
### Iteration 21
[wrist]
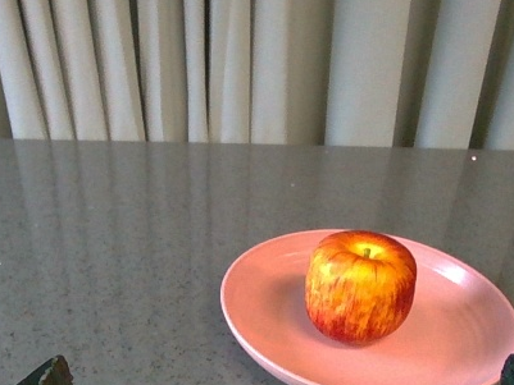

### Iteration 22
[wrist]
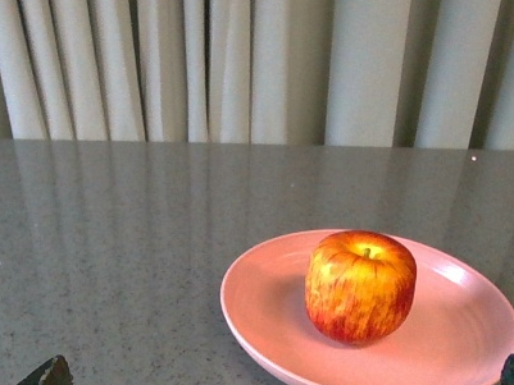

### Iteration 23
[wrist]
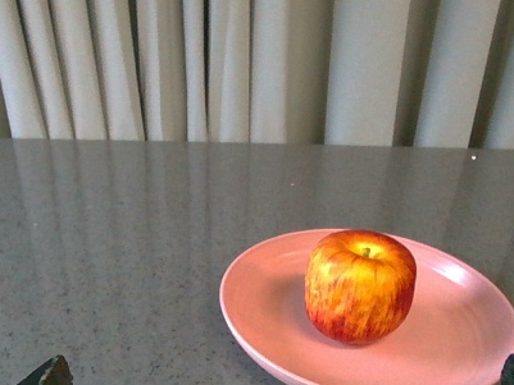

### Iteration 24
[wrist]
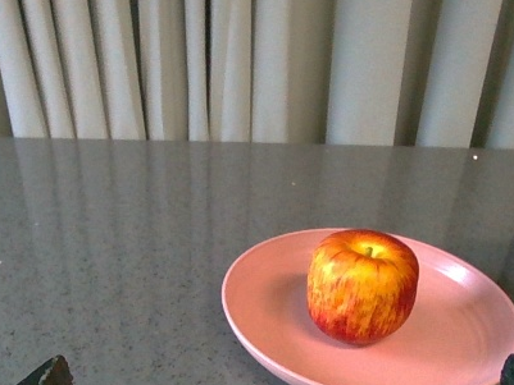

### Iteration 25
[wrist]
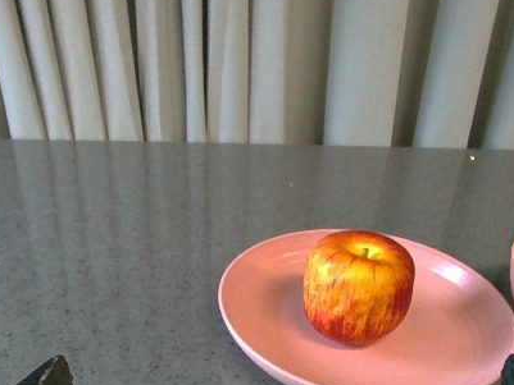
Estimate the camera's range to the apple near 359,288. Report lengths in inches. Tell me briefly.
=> Roughly 11.8 inches from the viewpoint.
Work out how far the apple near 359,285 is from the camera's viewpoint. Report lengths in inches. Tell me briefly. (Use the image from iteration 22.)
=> Somewhere near 11.8 inches.
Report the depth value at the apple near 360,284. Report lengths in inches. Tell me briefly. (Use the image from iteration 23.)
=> Its depth is about 11.7 inches.
